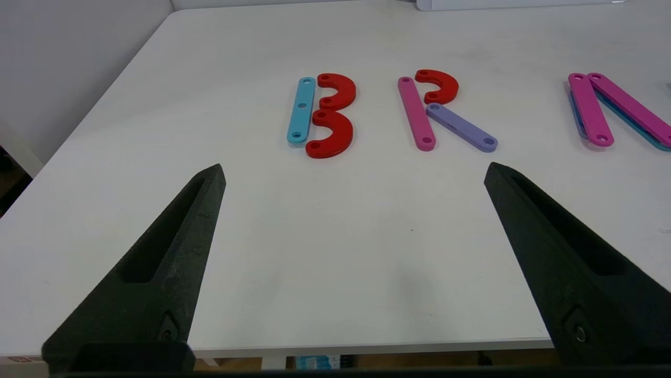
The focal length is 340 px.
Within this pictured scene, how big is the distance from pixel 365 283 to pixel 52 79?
0.412 m

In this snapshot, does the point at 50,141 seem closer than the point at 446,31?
Yes

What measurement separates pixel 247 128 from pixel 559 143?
1.012 feet

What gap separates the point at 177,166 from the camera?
0.328 meters

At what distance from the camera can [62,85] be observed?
0.389 meters

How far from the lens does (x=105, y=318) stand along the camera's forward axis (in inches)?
2.62

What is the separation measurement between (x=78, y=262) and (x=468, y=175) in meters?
0.326

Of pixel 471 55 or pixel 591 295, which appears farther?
pixel 471 55

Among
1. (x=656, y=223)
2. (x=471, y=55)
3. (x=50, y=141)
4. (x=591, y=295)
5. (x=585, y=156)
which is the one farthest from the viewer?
(x=471, y=55)

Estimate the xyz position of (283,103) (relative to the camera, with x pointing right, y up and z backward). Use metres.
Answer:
(-0.056, 0.095, -0.388)

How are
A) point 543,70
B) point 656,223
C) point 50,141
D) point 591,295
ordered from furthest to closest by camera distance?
point 543,70, point 50,141, point 656,223, point 591,295

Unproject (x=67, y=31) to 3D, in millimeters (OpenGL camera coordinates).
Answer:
(-313, 183, -397)

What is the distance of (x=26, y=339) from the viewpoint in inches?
8.73

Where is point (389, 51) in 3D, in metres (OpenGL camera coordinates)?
(0.077, 0.180, -0.452)

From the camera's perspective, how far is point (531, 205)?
98 mm

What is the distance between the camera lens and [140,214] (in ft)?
0.948

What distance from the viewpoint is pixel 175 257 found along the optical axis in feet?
0.270

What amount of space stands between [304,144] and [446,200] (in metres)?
0.146

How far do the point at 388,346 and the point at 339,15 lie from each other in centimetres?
50.6

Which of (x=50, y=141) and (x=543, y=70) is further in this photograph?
(x=543, y=70)

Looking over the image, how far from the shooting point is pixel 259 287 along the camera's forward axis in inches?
9.35

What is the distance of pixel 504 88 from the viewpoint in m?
0.379

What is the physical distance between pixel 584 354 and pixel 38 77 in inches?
19.44
